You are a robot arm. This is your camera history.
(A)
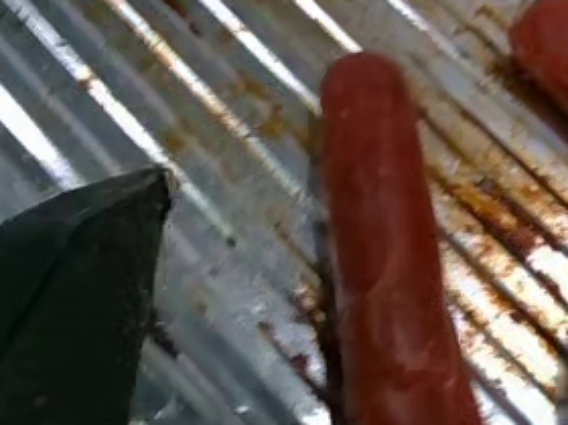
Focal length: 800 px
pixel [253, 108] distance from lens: 14 centimeters.
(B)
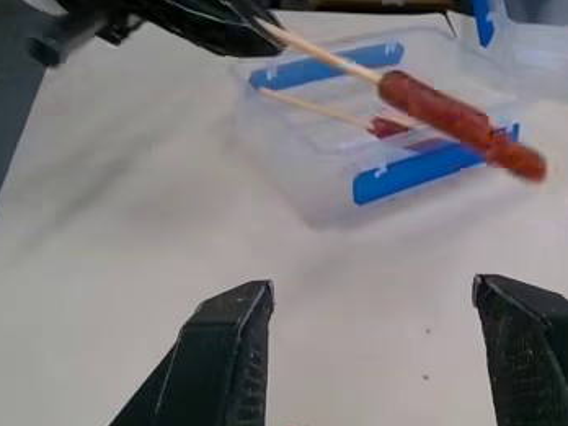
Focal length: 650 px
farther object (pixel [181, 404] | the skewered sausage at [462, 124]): The skewered sausage at [462, 124].
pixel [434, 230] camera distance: 43 centimeters.
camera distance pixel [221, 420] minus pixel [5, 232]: -33 centimeters.
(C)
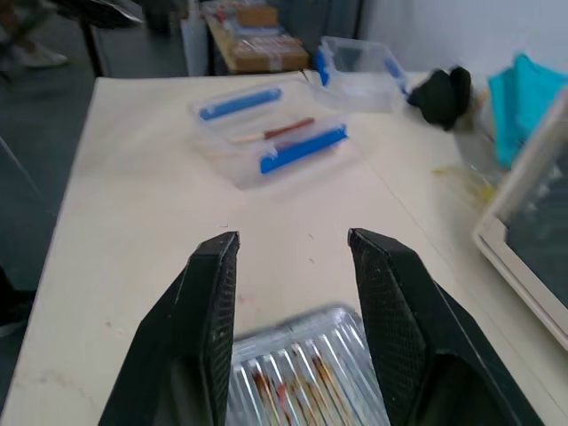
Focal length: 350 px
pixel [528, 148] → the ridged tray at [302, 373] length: 28 centimeters.
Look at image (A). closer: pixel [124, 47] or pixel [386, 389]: Pixel [386, 389].
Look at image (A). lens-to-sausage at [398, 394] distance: 11 centimeters.
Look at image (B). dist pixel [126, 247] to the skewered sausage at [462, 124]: 21 centimeters.
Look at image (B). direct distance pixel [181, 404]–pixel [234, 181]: 39 centimeters.
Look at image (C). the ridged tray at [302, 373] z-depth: 26 centimeters.
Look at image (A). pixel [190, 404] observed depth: 13 centimeters.
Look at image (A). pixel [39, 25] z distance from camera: 15 centimeters.
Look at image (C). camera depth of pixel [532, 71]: 50 centimeters.
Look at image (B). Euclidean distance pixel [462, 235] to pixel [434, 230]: 2 centimeters.
